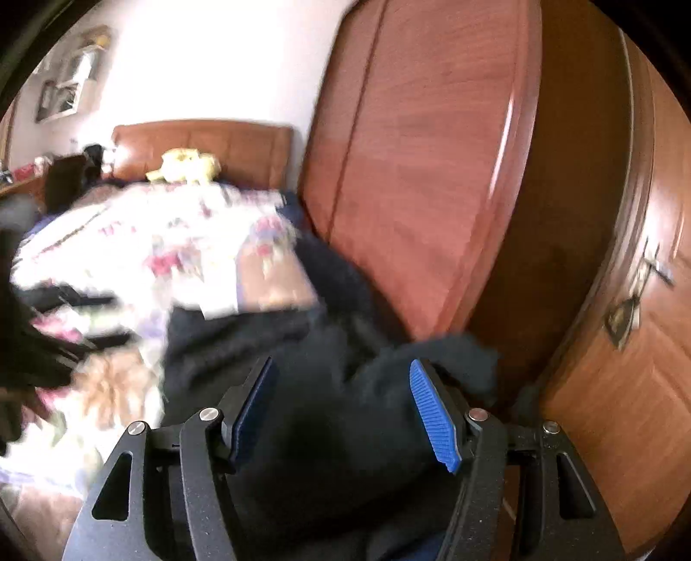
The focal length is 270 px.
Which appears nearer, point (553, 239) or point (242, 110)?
point (553, 239)

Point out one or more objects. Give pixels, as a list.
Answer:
- black cloth [328,432]

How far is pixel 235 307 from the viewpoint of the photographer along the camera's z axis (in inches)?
16.44

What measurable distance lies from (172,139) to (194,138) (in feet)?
0.549

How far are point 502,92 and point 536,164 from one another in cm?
10.7

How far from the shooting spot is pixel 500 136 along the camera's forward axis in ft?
0.790

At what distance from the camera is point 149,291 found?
41.6 cm

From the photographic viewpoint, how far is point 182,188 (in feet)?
3.955

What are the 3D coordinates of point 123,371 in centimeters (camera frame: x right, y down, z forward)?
(-28.9, 10.1, 25.4)

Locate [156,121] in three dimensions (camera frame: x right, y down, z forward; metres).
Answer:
(-1.262, -1.164, 1.193)

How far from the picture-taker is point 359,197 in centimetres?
65.8

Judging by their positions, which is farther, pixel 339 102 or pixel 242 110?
pixel 242 110

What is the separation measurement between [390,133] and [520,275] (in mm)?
404

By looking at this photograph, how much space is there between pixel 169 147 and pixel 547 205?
1950mm

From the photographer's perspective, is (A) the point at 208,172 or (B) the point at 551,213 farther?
(A) the point at 208,172

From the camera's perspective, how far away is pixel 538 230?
0.268 meters

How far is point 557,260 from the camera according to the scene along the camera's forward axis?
314mm

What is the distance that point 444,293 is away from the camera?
35.1 cm
